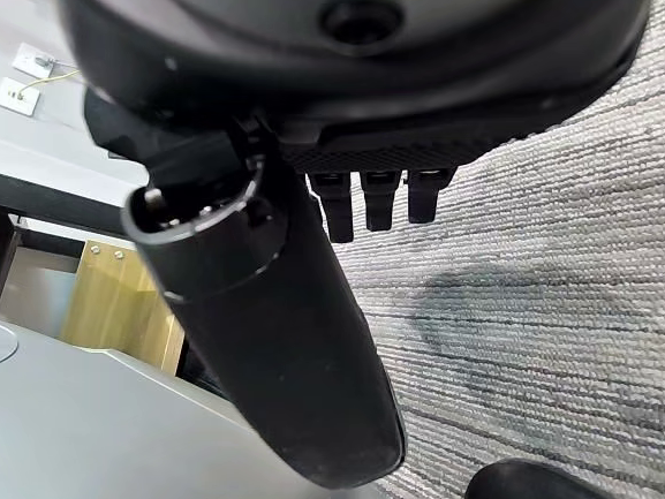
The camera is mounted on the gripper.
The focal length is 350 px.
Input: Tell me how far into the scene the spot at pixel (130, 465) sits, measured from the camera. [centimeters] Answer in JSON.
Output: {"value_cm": 11.9}
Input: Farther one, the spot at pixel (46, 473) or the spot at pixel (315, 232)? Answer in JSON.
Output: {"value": "spot at pixel (46, 473)"}
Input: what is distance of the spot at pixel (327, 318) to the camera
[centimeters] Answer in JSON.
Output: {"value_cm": 6.8}
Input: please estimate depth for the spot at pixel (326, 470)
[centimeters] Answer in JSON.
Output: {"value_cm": 8.4}
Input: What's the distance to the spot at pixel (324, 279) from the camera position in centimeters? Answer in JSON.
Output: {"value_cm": 6.8}
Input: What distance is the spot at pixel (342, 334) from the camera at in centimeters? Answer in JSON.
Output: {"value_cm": 7.0}
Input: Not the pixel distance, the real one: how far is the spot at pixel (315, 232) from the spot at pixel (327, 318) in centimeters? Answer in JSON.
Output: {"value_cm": 1.7}
